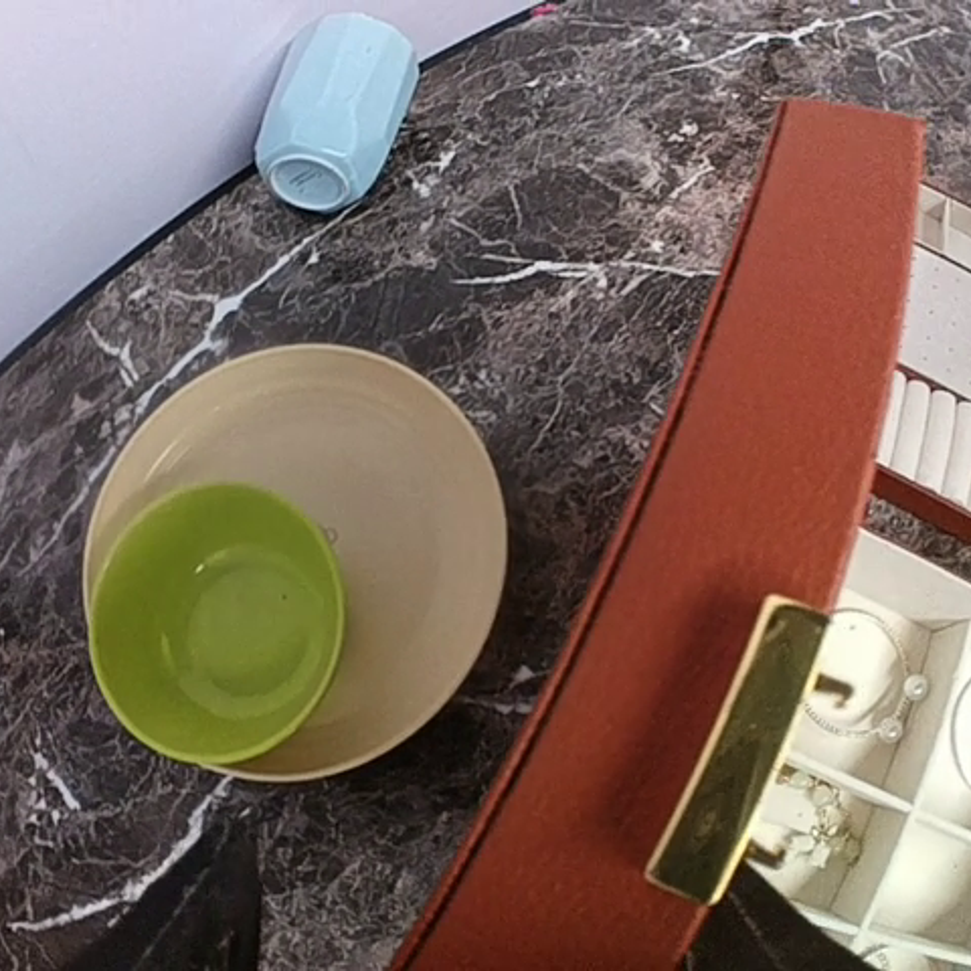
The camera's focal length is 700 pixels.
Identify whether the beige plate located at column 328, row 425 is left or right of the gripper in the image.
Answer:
Pretty sure it's left.
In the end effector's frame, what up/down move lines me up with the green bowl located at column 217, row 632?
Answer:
It's 8.9 cm down.
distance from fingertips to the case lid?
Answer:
6.4 cm.
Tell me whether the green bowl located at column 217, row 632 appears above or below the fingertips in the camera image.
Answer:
In the camera image, the green bowl located at column 217, row 632 is above the fingertips.
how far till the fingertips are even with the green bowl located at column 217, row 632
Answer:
Roughly 17.7 cm.
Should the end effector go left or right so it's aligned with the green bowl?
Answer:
It's left for the green bowl.
